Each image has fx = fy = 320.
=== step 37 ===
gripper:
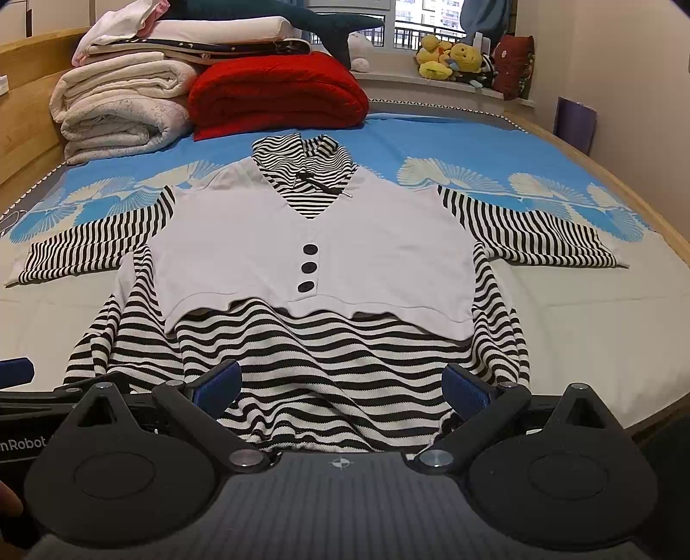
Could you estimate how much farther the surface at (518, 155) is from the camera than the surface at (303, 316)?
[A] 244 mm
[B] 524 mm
B

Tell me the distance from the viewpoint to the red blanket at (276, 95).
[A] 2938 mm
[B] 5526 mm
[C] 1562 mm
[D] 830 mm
D

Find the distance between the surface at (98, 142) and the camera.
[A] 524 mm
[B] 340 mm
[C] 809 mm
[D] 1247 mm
C

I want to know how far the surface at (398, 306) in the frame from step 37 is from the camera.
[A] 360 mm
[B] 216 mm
A

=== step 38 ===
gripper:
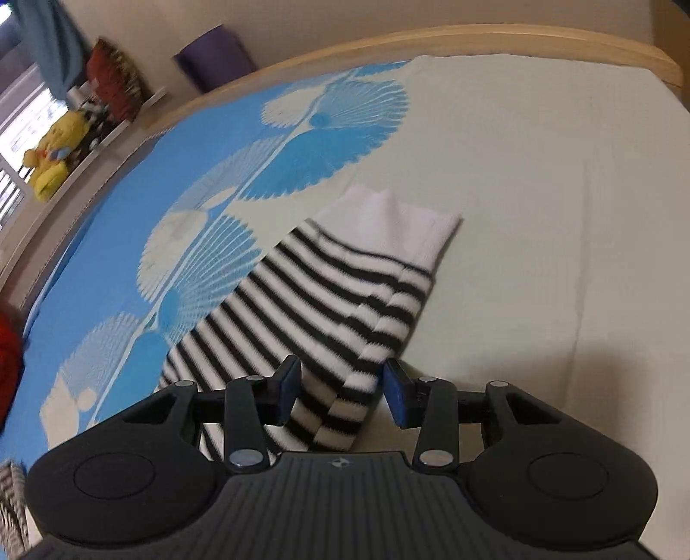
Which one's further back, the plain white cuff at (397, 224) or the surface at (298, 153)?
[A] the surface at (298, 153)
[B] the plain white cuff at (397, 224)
A

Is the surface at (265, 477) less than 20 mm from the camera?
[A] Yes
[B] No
B

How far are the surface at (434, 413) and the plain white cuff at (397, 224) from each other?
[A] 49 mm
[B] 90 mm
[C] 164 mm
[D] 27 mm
C

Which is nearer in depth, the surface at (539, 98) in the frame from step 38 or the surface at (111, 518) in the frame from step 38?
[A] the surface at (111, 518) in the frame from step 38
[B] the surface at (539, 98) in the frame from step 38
A

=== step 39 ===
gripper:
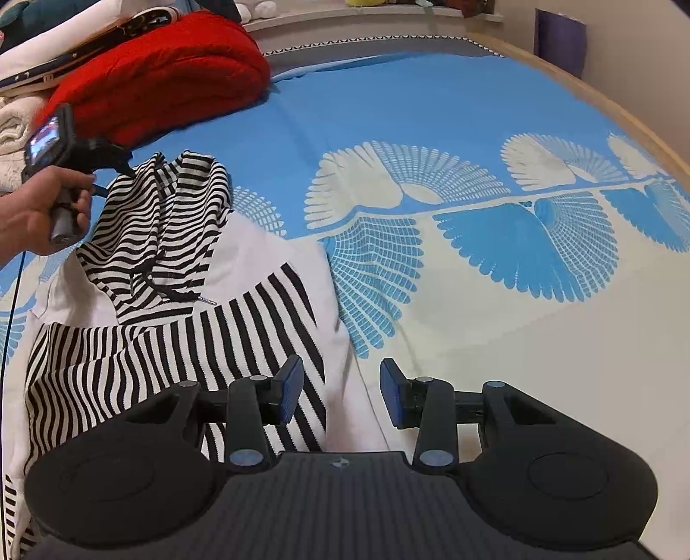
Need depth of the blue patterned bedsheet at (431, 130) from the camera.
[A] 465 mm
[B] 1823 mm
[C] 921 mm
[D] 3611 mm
A

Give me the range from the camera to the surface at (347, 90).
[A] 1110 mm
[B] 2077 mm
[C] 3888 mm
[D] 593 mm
D

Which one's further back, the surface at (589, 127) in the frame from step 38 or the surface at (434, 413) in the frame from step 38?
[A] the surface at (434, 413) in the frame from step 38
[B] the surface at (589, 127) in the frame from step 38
B

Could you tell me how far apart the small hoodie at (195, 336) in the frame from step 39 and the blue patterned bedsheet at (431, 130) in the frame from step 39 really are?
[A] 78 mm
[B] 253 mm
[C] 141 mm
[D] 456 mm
D

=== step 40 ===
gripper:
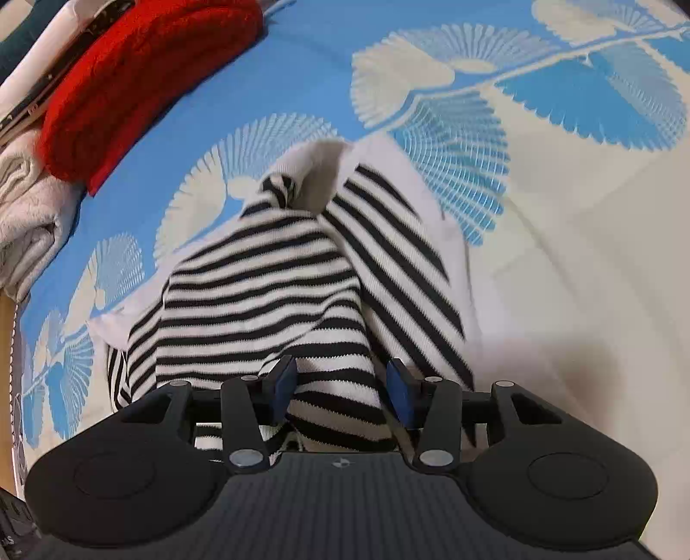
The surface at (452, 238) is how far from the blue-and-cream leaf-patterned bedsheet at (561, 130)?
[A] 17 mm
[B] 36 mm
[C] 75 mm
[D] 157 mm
D

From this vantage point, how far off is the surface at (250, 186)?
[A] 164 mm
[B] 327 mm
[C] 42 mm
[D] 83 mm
B

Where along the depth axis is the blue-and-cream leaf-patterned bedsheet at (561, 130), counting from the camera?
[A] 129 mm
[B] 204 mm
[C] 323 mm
B

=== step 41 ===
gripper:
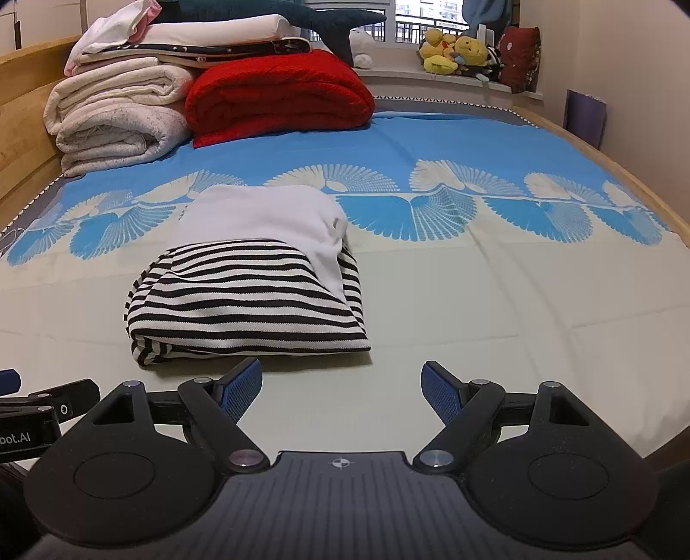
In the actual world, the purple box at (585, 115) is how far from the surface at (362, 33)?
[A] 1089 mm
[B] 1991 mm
A

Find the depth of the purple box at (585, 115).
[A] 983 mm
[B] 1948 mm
A

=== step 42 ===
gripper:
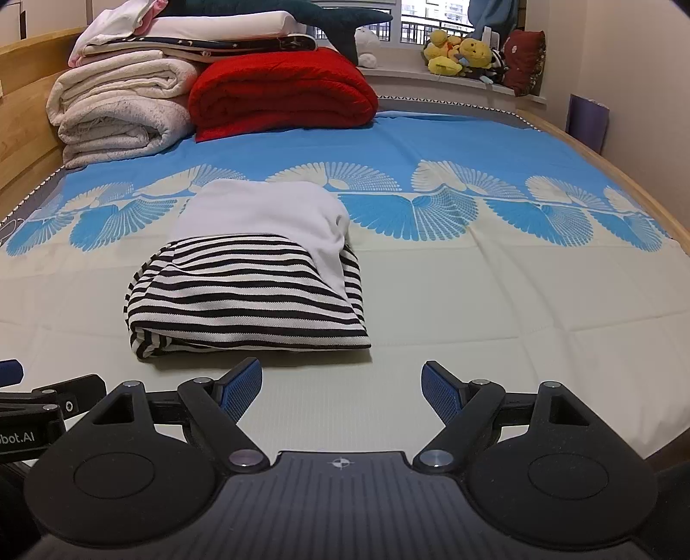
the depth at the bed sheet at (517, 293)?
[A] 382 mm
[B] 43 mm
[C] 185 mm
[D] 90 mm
A

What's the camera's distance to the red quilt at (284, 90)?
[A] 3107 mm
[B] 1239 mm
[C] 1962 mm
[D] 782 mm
D

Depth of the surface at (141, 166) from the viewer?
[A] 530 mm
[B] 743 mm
B

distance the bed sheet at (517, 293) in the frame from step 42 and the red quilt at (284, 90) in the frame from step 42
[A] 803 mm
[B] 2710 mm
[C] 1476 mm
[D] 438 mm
A

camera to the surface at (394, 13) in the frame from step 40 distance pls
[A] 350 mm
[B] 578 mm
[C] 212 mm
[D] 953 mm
A

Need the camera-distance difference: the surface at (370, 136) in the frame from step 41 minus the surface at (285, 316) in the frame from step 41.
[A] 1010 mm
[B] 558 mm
B

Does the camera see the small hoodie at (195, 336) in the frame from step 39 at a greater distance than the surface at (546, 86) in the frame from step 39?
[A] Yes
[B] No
B

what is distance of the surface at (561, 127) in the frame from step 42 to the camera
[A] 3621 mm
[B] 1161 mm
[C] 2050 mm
B

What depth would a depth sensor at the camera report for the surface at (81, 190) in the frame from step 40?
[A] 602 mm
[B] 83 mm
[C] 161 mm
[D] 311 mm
A

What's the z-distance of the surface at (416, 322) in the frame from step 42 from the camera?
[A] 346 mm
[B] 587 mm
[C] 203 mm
A

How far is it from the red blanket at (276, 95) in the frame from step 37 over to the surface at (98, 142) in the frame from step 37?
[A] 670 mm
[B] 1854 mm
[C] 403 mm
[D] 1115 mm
A

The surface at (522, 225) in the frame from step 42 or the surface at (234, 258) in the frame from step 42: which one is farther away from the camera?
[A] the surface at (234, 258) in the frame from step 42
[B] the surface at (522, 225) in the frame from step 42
B

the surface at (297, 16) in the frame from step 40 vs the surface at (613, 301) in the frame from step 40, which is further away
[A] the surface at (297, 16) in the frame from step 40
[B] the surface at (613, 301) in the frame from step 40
A

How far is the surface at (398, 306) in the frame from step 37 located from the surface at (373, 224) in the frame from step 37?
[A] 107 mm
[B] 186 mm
B

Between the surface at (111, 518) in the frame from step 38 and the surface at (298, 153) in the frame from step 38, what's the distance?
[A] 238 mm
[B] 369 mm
B

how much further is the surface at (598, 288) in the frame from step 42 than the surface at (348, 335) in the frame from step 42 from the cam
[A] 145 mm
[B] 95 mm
B

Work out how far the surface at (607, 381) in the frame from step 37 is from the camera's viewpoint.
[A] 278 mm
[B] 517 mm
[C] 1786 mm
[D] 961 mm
A

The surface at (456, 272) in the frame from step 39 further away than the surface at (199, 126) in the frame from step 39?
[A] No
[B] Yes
A

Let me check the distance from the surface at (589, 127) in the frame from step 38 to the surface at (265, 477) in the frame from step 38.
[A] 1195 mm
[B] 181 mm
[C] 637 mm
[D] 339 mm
D

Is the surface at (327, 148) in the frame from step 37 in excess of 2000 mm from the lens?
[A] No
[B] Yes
A

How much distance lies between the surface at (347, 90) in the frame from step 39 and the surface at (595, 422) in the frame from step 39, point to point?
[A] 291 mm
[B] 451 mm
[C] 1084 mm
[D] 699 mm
D

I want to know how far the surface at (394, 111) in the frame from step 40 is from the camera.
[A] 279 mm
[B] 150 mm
A

